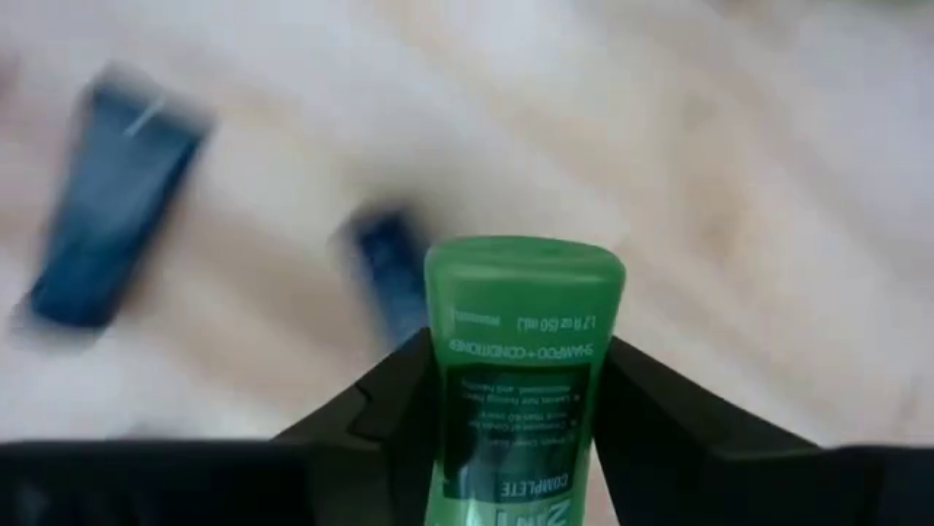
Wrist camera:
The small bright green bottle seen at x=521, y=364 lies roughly 3.1 cm from the fingertips.
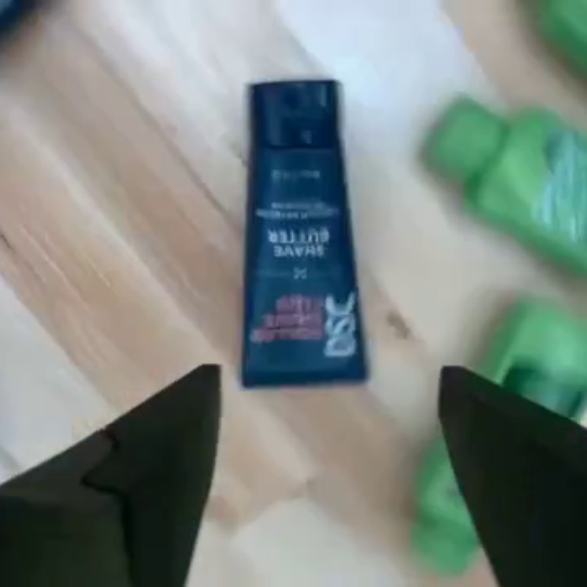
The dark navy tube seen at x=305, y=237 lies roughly 6.3 cm from the fingertips.
